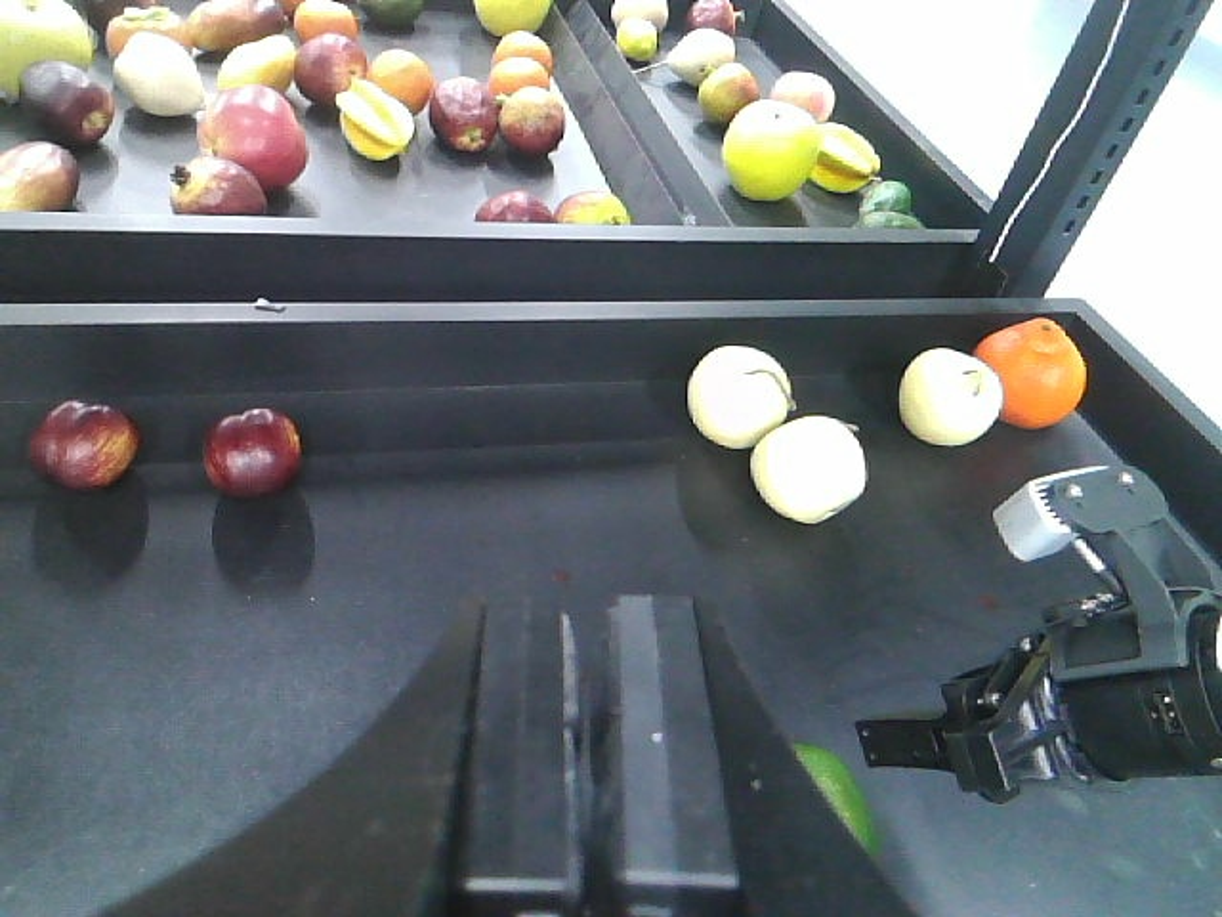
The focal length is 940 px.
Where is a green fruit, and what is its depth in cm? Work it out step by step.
Position in the image: (881, 195)
Endpoints: (862, 196), (909, 196)
Span in pixels = 909 − 862 = 47 px
Real span ≈ 5.2 cm
Distance = focal length × real span ÷ span in pixels = 940 × 5.2 ÷ 47 = 104.0 cm
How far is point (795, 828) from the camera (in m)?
0.077
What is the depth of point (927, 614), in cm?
69.0
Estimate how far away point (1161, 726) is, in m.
0.348
